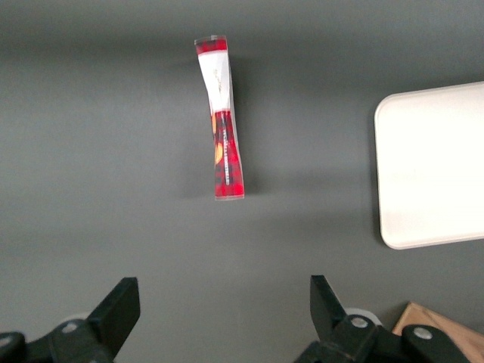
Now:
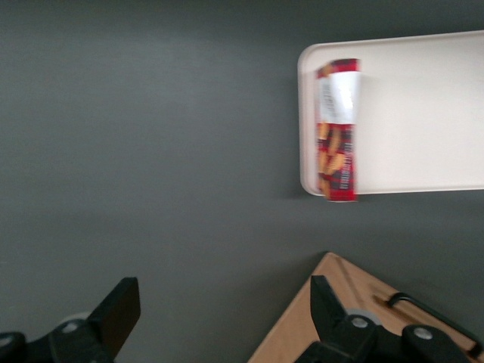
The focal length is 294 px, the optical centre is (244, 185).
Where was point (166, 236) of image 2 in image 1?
[236, 304]
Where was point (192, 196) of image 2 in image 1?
[264, 259]
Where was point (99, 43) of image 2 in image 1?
[157, 107]
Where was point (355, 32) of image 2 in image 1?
[429, 82]
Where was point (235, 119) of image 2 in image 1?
[308, 176]
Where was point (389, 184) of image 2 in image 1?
[467, 229]
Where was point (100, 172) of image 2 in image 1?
[161, 243]
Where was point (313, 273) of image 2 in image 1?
[395, 326]
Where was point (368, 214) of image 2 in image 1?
[448, 260]
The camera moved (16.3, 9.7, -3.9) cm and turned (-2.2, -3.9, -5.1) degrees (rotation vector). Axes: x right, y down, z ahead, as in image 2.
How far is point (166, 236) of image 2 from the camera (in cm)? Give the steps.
In image 1: (236, 304)
Lens distortion: small
Without the rotation = (236, 304) rotated by (2.2, 3.9, 5.1) degrees = (246, 291)
Disparity in x = 246 - 166 = 80 px
Pixels from centre = 246 - 244 = 2 px
Depth = (focal length × move right - pixels from centre × move ahead) / disparity = (294 × 16.3 - 2 × (-3.9)) / 80 = (4792.2 - (-7.8)) / 80 = 4800 / 80 = 60.0 cm
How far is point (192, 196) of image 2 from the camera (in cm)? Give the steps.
In image 1: (264, 259)
Lens distortion: small
Without the rotation = (264, 259) rotated by (2.2, 3.9, 5.1) degrees = (278, 250)
Disparity in x = 278 - 192 = 86 px
Pixels from centre = 278 - 244 = 34 px
Depth = (focal length × move right - pixels from centre × move ahead) / disparity = (294 × 16.3 - 34 × (-3.9)) / 86 = (4792.2 - (-132.6)) / 86 = 4924.8 / 86 = 57.3 cm
